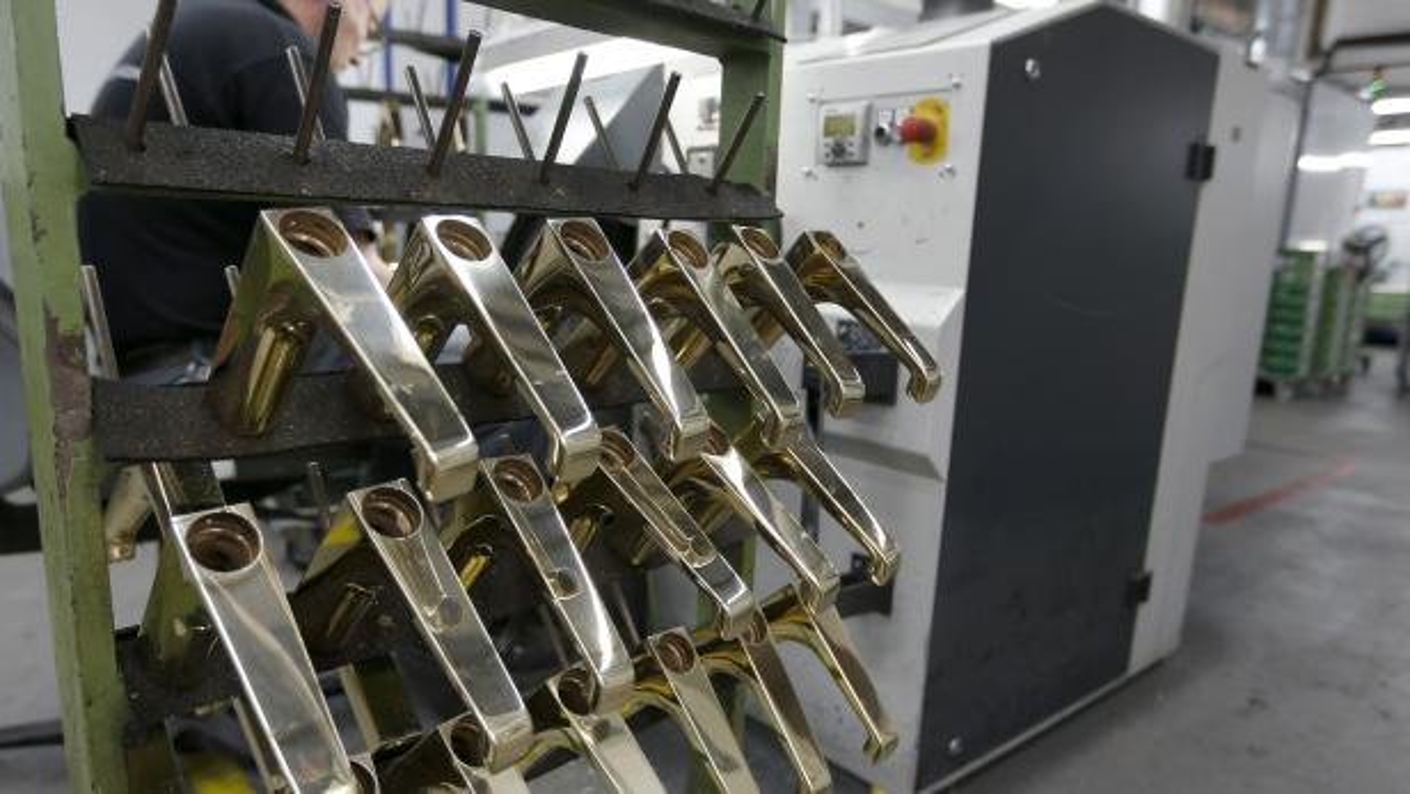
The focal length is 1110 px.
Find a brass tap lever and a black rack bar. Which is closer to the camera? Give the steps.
Brass tap lever: pixel (360, 321), depth: about 60.0 cm
Black rack bar: pixel (385, 179), depth: about 72.0 cm
Depths: 60.0 < 72.0
Closer to the camera: brass tap lever
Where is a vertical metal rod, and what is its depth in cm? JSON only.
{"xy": [454, 104], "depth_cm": 72.7}
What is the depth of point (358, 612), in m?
0.709
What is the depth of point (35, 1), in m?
0.606
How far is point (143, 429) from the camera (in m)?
0.645
